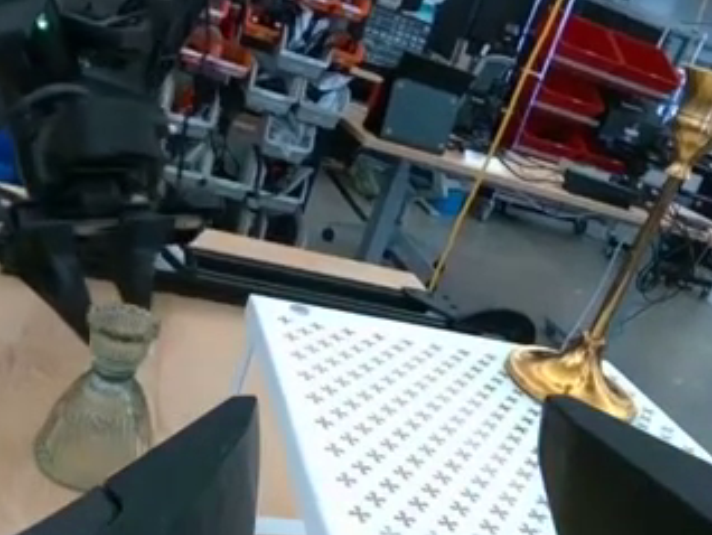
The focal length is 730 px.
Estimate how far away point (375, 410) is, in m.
0.291
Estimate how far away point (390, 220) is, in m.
2.838
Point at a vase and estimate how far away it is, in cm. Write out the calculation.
Pixel: (101, 413)
Edge pixels: (74, 488), (149, 308)
Size in pixels = sqrt((149 - 74)^2 + (488 - 308)^2) = 195 px
Real size ≈ 11.0 cm
Depth = focal length * real size / size in pixels = 730 * 11.0 / 195 = 41.2 cm
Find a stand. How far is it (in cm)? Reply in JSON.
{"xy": [435, 455], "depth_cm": 27.4}
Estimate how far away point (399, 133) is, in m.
2.269
